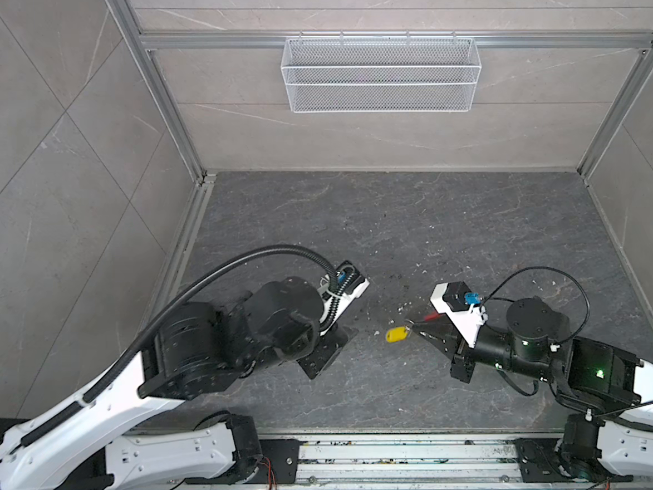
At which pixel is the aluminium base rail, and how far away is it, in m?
(328, 462), 0.764 m
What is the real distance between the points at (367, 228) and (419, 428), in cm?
49.4
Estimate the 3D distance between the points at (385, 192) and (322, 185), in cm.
18.9
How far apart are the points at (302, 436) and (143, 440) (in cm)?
32.5
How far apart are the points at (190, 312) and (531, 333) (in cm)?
37.9
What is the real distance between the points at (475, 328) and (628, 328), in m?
0.560
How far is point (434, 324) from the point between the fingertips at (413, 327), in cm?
4.6
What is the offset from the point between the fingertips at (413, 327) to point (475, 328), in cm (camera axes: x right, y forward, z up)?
8.2, -6.5, 1.7
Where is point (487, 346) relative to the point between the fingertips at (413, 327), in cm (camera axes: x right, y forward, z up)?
9.4, -8.3, -0.2
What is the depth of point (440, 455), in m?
0.768
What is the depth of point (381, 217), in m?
1.121
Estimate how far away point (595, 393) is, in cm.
48.4
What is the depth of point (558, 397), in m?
0.499
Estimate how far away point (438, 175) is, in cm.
122.2
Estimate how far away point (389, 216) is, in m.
1.124
